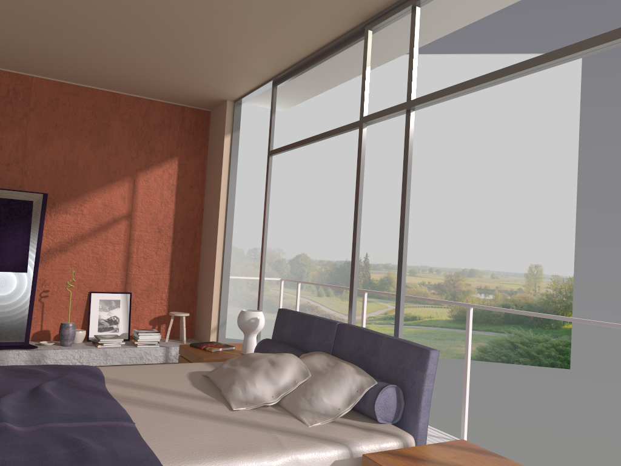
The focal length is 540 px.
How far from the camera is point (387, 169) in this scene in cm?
2289

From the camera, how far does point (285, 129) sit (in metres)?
23.8

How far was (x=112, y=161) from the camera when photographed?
626 centimetres

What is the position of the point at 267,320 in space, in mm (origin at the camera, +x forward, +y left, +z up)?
(23413, 1888, -3815)

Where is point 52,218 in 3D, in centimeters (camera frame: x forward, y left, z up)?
(594, 285, 16)

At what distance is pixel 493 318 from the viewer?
21.8 m

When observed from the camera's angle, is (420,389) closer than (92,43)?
Yes

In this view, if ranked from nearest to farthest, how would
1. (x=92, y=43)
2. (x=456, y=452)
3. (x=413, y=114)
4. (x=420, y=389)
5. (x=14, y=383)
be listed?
1. (x=456, y=452)
2. (x=420, y=389)
3. (x=14, y=383)
4. (x=413, y=114)
5. (x=92, y=43)

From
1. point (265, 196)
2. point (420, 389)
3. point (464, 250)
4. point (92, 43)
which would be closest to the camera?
point (420, 389)

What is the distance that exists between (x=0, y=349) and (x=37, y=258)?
939 mm

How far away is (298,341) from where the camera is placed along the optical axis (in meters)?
3.67

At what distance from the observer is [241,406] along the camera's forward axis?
2.70m

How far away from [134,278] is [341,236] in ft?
56.0

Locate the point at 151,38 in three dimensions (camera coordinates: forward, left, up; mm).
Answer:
(4652, 1372, 1681)

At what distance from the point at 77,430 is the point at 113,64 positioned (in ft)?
13.7

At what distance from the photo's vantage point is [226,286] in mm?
6288

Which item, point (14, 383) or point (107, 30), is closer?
point (14, 383)

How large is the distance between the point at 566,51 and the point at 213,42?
120 inches

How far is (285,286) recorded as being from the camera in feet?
76.6

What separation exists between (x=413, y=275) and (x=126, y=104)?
17.7m

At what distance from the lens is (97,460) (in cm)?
186

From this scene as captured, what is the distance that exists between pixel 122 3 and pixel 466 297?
20089mm

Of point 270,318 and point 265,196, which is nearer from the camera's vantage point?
point 265,196
